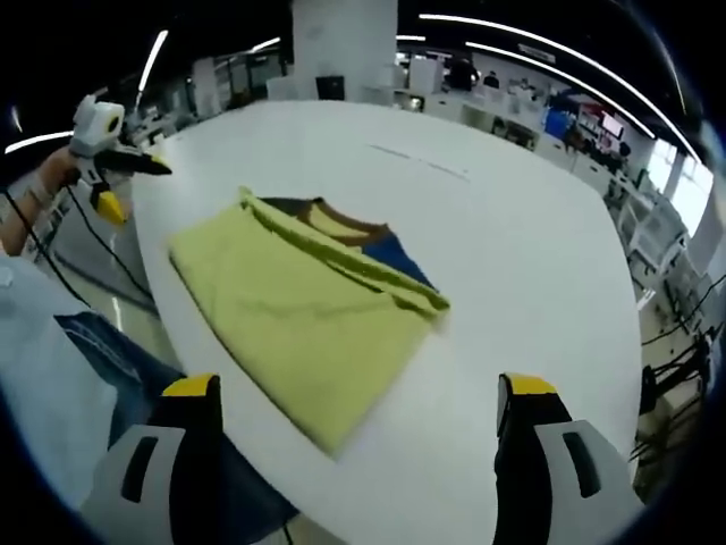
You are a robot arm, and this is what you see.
* **depth diff the white table at pixel (511, 239) - the folded yellow garment at pixel (297, 304):** 8.2 cm.
* **depth diff the point at (247, 140) - the point at (179, 270):** 40.7 cm.
* **depth diff the point at (438, 152) - the point at (311, 252):** 26.6 cm.
* **depth diff the point at (334, 148) - the point at (209, 346):** 35.0 cm.
